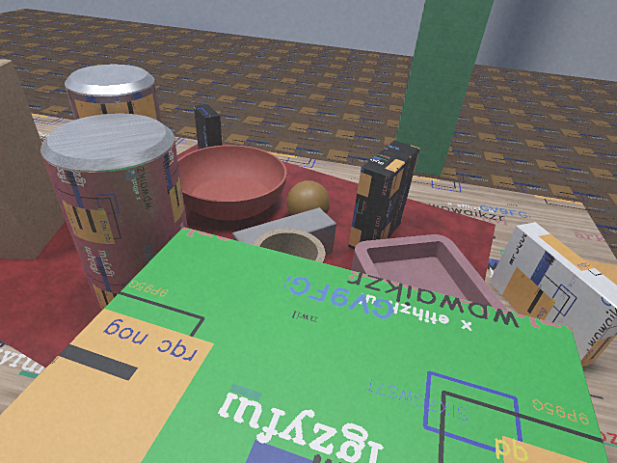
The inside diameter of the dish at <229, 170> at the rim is 4.0 inches.
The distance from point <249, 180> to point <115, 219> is 8.3 inches.
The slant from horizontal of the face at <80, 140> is 0 deg.
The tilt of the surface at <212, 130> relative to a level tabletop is 90 deg.
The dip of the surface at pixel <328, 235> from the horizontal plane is 90 deg.
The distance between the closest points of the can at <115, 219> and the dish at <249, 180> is 1.8 inches.
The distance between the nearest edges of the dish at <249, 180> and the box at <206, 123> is 1.0 inches.
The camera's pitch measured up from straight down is 53 deg.
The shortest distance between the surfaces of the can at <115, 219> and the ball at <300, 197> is 3.9 inches.
